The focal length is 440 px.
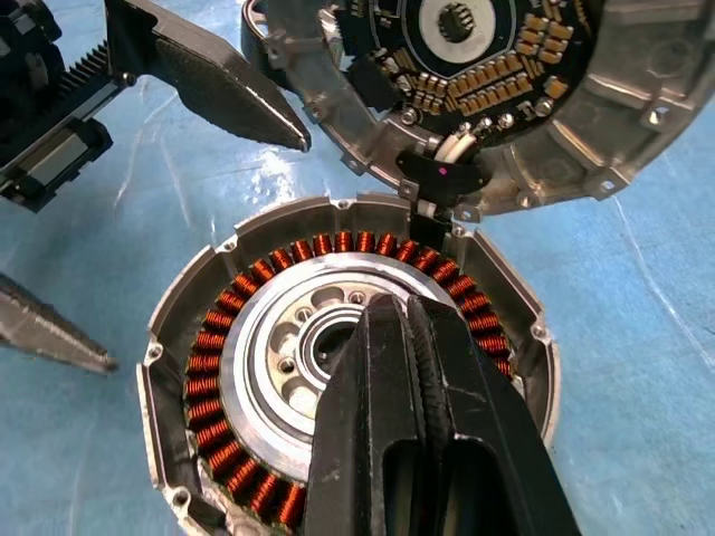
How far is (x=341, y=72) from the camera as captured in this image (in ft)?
0.350

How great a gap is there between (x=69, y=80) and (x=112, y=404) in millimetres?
98

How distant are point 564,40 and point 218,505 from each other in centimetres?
11.5

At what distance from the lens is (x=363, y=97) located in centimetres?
10.9

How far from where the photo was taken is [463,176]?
0.107m

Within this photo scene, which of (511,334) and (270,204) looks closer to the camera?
(511,334)

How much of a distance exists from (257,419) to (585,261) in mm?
120

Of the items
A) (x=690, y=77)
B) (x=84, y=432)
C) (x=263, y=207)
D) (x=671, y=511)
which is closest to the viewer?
(x=690, y=77)

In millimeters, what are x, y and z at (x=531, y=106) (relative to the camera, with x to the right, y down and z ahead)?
(38, -34, 93)

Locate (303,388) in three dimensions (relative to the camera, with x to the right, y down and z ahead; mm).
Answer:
(-11, 28, 103)

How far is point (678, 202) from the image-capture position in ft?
0.535

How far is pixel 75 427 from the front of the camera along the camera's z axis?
127 millimetres

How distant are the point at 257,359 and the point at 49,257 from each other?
0.371 feet

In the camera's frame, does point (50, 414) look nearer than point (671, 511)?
No

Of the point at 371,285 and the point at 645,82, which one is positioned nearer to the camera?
the point at 645,82

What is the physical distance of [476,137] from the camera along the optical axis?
0.337 feet

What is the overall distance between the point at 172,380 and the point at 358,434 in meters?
0.065

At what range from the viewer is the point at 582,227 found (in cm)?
15.9

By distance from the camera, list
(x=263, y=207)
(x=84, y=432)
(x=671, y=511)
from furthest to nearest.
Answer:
(x=263, y=207)
(x=84, y=432)
(x=671, y=511)

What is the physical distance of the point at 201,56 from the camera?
118 mm

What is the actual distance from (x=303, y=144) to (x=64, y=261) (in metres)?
0.108

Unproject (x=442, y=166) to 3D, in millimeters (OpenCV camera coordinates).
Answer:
(23, -25, 108)

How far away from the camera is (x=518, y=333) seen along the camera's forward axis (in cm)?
10.7
